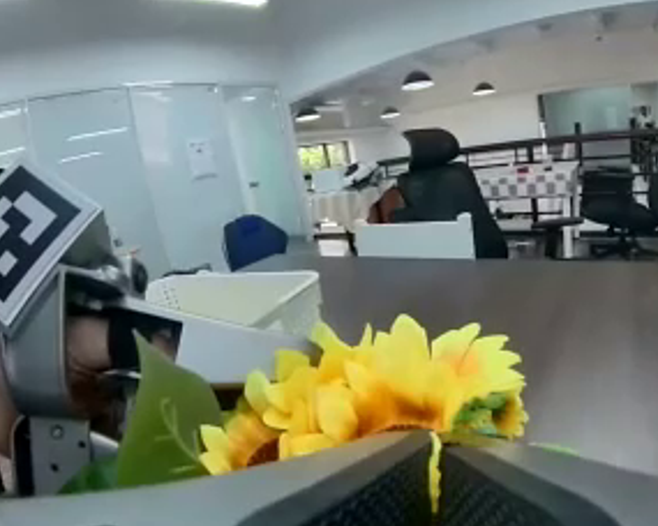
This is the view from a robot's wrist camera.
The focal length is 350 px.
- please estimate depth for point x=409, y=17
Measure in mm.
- Approximately 3225 mm.
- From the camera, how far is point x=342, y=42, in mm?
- 3950 mm, roughly.
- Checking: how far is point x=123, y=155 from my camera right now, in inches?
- It's 140.3 in away.
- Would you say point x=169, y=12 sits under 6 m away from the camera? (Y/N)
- Y.
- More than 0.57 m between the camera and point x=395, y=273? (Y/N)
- Y.
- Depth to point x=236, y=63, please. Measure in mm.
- Around 4255 mm.
